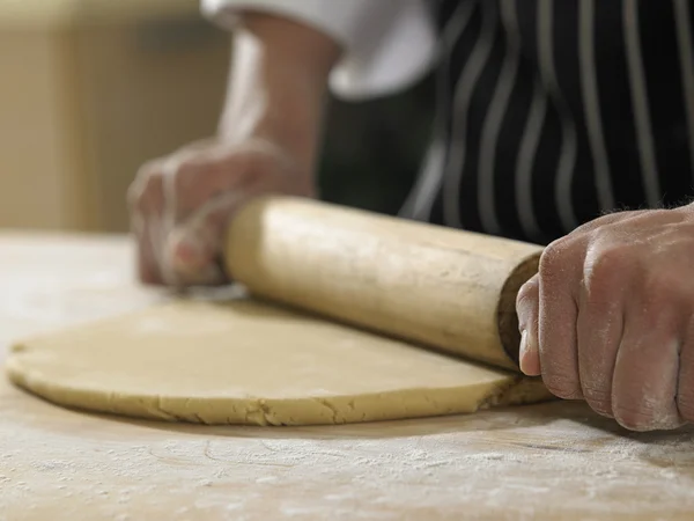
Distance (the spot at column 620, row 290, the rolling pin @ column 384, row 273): 0.235 m
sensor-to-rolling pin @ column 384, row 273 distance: 0.977 m
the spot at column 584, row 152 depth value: 1.200 m
